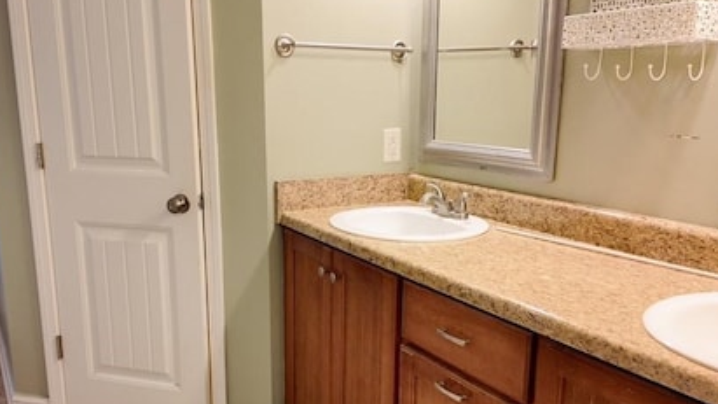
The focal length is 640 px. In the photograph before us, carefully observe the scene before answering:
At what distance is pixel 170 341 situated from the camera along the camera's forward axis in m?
2.23

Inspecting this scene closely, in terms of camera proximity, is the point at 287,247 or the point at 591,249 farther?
the point at 287,247

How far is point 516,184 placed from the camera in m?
1.97

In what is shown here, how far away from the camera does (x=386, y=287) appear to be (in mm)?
1622

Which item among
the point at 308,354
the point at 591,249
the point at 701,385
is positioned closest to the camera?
the point at 701,385

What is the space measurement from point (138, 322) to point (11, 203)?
0.64 metres

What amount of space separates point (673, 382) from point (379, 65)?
150 cm

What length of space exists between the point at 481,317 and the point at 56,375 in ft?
5.83

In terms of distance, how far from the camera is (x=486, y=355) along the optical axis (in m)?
1.33

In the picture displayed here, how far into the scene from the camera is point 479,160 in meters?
2.07

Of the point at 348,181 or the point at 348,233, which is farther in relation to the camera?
the point at 348,181

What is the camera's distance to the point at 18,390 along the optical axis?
2405mm

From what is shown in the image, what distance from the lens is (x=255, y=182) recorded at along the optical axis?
2.06 metres

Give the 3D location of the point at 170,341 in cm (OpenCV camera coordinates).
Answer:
(-67, 50, 223)

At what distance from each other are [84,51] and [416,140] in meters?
1.16

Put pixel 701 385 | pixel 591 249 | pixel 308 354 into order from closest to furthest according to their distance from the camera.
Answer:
pixel 701 385 < pixel 591 249 < pixel 308 354

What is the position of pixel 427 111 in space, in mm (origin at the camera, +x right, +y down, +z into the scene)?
(231, -310, 2246)

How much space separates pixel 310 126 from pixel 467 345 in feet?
3.24

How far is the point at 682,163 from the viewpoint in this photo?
1542mm

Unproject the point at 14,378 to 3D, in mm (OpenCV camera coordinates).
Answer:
(-1333, 682, 2395)

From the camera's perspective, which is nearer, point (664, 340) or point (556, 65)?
point (664, 340)

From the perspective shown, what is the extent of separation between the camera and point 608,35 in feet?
5.22

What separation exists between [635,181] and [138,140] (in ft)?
4.91
